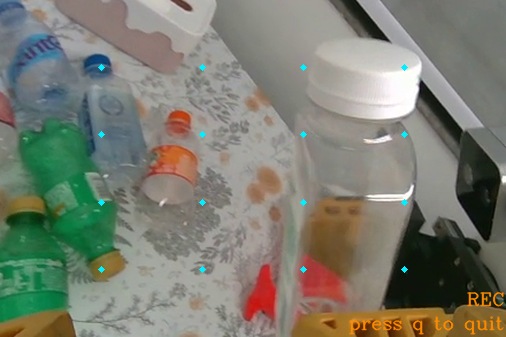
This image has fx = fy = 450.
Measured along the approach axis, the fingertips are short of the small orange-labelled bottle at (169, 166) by 37 centimeters.
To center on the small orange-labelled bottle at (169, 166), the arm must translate left.
